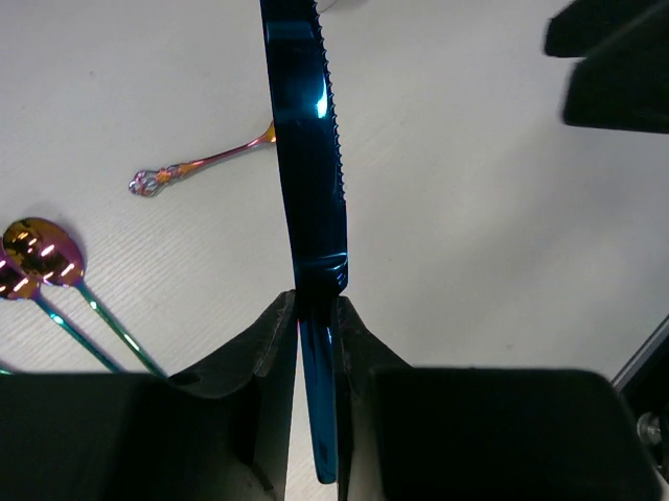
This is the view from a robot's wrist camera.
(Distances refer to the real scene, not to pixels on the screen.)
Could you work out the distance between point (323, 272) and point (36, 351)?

~26.1 cm

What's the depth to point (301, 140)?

~11.9 cm

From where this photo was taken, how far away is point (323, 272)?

~13.9 cm

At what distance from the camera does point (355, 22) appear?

~34.3 cm

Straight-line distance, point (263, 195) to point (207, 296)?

~8.9 cm

